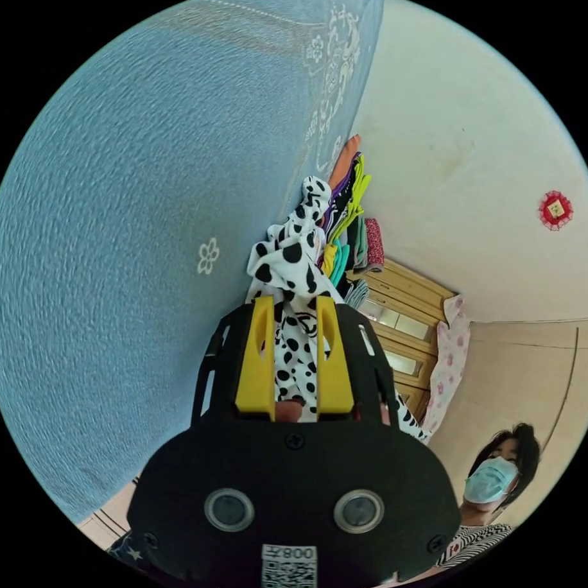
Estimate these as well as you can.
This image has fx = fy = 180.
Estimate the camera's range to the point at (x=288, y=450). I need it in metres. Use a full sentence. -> The photo places the point at (x=288, y=450) at a depth of 0.041 m.
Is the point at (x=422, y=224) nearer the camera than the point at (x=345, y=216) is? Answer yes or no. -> no
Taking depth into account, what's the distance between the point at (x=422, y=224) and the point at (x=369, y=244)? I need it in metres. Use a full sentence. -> The Euclidean distance from the point at (x=422, y=224) to the point at (x=369, y=244) measures 0.441 m.
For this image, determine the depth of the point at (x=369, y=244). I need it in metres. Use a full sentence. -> The point at (x=369, y=244) sits 1.163 m from the camera.
